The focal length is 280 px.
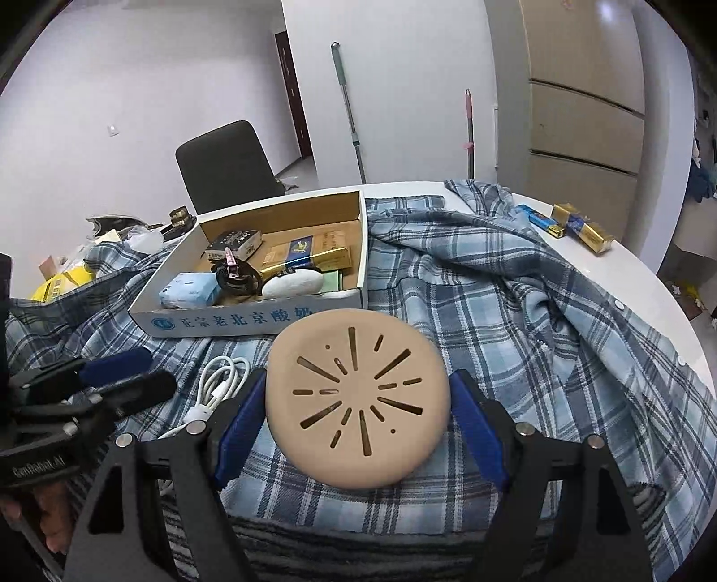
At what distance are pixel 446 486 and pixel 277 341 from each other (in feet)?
0.381

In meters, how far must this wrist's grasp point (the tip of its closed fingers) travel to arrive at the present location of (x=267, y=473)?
0.088

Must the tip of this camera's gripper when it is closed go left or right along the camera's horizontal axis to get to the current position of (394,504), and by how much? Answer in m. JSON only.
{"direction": "right", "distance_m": 0.018}

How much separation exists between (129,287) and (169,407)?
217mm

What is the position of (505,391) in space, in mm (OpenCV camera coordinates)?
(96, 60, 153)

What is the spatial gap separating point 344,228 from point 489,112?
1.209 m

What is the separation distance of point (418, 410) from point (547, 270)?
14.5cm

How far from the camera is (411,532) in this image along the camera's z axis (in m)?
0.100

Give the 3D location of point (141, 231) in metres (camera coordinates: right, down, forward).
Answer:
(-0.449, -0.140, 0.432)

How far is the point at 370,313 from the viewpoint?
0.414 ft

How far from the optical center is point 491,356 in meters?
0.175

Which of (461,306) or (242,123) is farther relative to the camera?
(242,123)

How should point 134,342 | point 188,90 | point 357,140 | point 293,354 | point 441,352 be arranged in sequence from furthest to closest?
point 188,90 > point 357,140 > point 134,342 > point 441,352 > point 293,354

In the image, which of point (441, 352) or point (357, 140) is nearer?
point (441, 352)

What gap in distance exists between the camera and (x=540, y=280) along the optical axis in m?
0.176

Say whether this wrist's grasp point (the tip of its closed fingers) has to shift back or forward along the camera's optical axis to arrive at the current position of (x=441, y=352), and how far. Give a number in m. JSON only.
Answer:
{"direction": "forward", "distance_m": 0.056}

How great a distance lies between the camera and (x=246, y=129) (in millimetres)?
881

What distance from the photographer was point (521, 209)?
1.028ft

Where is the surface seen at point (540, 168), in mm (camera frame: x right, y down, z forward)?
(617, -439, 700)

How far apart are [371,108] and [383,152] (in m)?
0.246

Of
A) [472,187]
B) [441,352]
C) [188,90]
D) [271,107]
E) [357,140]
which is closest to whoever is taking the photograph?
[441,352]

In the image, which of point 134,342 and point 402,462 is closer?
point 402,462

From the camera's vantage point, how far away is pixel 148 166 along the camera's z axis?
1.410 m

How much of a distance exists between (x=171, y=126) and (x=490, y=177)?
2337 mm

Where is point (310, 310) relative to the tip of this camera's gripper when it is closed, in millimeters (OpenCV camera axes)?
(-34, -28, 67)

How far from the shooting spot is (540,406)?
12.3cm

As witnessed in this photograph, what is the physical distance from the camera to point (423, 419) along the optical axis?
0.098 m
